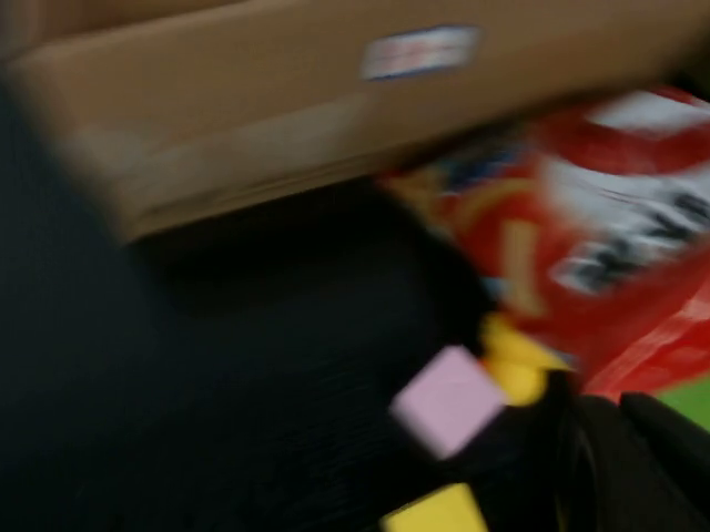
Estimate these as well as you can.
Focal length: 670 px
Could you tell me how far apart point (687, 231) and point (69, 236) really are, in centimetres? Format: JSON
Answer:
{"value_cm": 30.1}
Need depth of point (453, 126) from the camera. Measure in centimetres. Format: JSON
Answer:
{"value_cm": 33.0}
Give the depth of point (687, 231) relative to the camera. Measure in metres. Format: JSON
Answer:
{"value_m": 0.279}
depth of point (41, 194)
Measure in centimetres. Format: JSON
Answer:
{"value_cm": 37.1}
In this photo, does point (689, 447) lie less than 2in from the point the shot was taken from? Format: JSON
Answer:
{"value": false}
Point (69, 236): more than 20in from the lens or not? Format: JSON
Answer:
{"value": false}
